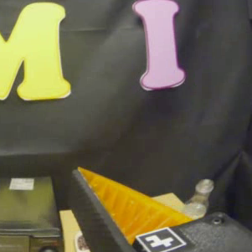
* **the point at (x=20, y=116) depth value:** 0.689 m
* **line length the point at (x=202, y=12) to the point at (x=1, y=24):** 0.655 m
* **the point at (x=2, y=68) depth from viewpoint:** 0.642 m
